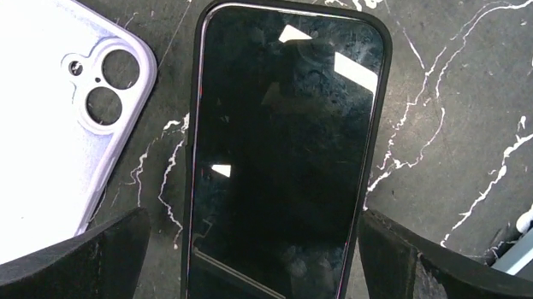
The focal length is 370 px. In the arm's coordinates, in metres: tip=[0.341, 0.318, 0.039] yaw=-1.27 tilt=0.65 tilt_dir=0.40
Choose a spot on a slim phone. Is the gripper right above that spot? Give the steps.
Slim phone: at (293, 58)
Where the gripper would land: (253, 210)
Gap right in the image ≈ 0.016 m
Gap up in the image ≈ 0.062 m
Image right, in the arm's axes = (cos(yaw), sin(yaw)) = (cos(-1.27), sin(-1.27)) = (0.296, -0.955)
Image up, in the arm's axes = (-sin(yaw), cos(yaw)) = (0.955, 0.296)
Move = gap right * image right + gap up * image up = 0.016 * (0.296, -0.955) + 0.062 * (0.955, 0.296) = (0.064, 0.003) m
Target = tip + move = (0.341, 0.318) + (0.064, 0.003) = (0.405, 0.321) m
Length of the move = sqrt(0.064^2 + 0.003^2) = 0.064 m
Lined up (within 0.02 m)? 0.064 >= 0.02, so no
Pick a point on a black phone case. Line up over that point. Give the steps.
Black phone case: at (359, 15)
Where the gripper would land: (253, 210)
Gap right in the image ≈ 0.040 m
Gap up in the image ≈ 0.076 m
Image right, in the arm's axes = (cos(yaw), sin(yaw)) = (cos(-1.27), sin(-1.27)) = (0.296, -0.955)
Image up, in the arm's axes = (-sin(yaw), cos(yaw)) = (0.955, 0.296)
Move = gap right * image right + gap up * image up = 0.040 * (0.296, -0.955) + 0.076 * (0.955, 0.296) = (0.084, -0.016) m
Target = tip + move = (0.341, 0.318) + (0.084, -0.016) = (0.425, 0.302) m
Length of the move = sqrt(0.084^2 + (-0.016)^2) = 0.086 m
Lined up already (within 0.02 m)? 0.086 >= 0.02, so no
